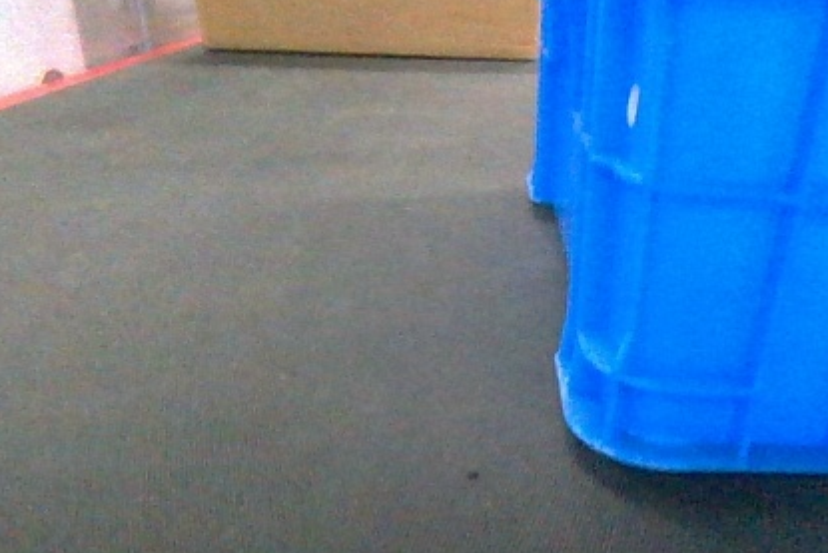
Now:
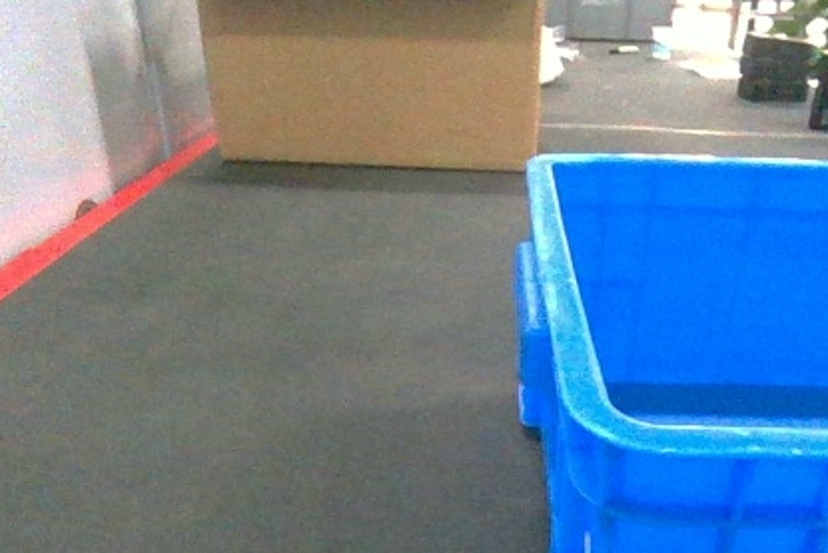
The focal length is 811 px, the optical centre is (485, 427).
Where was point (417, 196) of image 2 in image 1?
[414, 72]
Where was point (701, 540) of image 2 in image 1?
[802, 34]
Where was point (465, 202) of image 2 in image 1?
[466, 77]
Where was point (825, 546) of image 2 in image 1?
out of view
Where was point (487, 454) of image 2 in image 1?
[492, 232]
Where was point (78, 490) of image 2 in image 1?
[11, 250]
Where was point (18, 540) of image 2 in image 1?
out of view
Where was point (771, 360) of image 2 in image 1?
hidden
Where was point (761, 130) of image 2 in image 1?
hidden
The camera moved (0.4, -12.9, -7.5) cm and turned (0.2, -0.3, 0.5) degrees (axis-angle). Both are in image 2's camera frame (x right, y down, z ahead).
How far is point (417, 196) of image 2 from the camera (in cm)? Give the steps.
Same point in image 1: (414, 72)
Lens distortion: small
Corrected for the turn = (414, 72) rotated by (-0.2, 0.3, -0.5) degrees = (415, 76)
Parallax in y = 76 - 196 = -120 px
Pixels from centre = 76 - 427 = -351 px
Depth = (focal length * move down - pixels from centre * move ahead) / parallax = (811 * (-12.9) - (-351) * (-7.5)) / (-120) = (-10461.9 - 2632.5) / (-120) = -13094.4 / (-120) = 109.1 cm
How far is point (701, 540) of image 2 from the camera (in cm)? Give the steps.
Same point in image 1: (802, 34)
Lens distortion: small
Corrected for the turn = (802, 34) rotated by (-0.2, 0.3, -0.5) degrees = (803, 34)
Parallax in y = 34 - 540 = -506 px
Pixels from centre = 34 - 427 = -393 px
Depth = (focal length * move down - pixels from centre * move ahead) / parallax = (811 * (-12.9) - (-393) * (-7.5)) / (-506) = (-10461.9 - 2947.5) / (-506) = -13409.4 / (-506) = 26.5 cm
